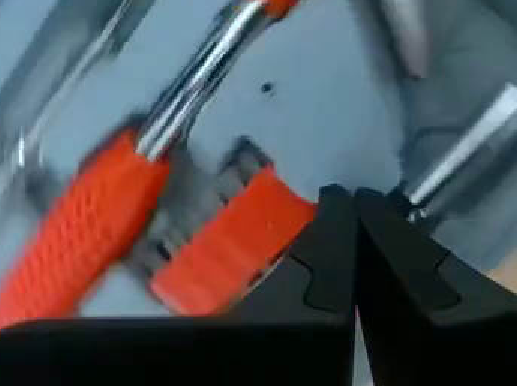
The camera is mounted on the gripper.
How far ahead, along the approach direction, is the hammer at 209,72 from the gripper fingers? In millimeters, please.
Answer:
around 24mm
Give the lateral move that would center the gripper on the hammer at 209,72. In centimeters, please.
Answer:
3.6cm to the left
